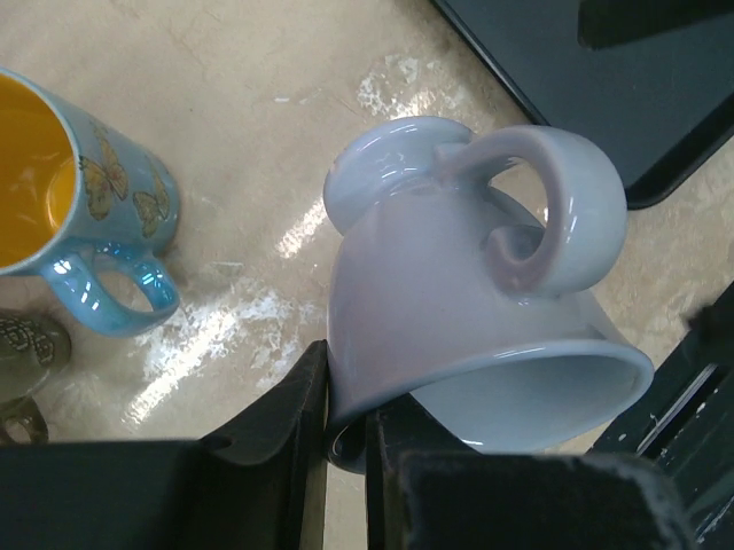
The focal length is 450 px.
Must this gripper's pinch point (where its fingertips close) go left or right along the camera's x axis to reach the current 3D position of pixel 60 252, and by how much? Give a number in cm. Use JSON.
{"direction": "left", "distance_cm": 12.3}

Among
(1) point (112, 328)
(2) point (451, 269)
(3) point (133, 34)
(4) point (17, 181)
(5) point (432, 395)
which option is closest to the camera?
(2) point (451, 269)

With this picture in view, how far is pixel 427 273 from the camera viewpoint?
0.104 m

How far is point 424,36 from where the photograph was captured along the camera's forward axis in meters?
0.300

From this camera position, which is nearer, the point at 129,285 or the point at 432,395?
the point at 432,395

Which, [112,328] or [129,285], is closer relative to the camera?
[112,328]

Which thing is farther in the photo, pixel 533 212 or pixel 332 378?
pixel 533 212

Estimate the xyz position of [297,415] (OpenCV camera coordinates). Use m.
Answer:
(-0.015, 0.026, 0.086)

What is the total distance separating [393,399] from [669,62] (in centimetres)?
34.8

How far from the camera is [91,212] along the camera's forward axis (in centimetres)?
18.8

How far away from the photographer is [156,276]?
265mm

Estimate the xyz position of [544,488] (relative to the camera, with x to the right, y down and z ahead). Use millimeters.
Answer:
(12, 15, 32)

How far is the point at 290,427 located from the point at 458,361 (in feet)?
0.111

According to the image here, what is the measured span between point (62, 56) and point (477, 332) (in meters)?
0.330

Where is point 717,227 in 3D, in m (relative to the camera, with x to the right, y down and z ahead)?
(0.250, -0.037, 0.322)

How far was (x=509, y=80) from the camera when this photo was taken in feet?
0.930

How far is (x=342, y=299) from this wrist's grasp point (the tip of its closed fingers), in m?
0.033

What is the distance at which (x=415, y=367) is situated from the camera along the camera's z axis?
9.1cm

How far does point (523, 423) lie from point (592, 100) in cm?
26.0

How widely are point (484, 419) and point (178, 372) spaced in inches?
8.85

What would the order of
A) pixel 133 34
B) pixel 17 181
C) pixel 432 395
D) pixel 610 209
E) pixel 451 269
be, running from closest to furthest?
pixel 610 209, pixel 451 269, pixel 432 395, pixel 17 181, pixel 133 34

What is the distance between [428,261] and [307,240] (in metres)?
0.202

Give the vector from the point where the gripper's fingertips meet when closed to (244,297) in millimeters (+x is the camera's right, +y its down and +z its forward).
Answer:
(-78, -12, 149)

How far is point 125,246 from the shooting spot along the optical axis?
236 mm

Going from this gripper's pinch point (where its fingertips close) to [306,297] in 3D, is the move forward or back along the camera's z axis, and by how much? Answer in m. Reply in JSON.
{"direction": "forward", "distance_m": 0.152}

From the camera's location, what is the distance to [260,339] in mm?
299

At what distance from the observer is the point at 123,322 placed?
0.663 feet
